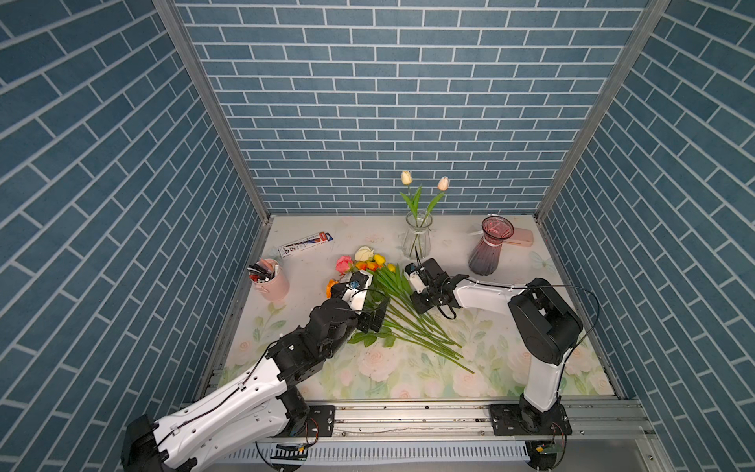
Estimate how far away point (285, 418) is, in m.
0.619
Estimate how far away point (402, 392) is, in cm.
79.9
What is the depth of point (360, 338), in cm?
86.5
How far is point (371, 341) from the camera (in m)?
0.853
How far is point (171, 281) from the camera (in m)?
0.736
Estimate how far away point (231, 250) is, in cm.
101.4
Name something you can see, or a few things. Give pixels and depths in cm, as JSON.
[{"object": "pale pink tulip", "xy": [443, 185], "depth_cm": 93.5}, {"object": "pink pen holder cup", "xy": [269, 278], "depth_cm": 89.6}, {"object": "aluminium base rail", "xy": [319, 430], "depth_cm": 73.6}]
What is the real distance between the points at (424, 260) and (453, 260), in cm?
10.5
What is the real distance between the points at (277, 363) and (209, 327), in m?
0.533
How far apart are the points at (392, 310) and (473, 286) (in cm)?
36.0
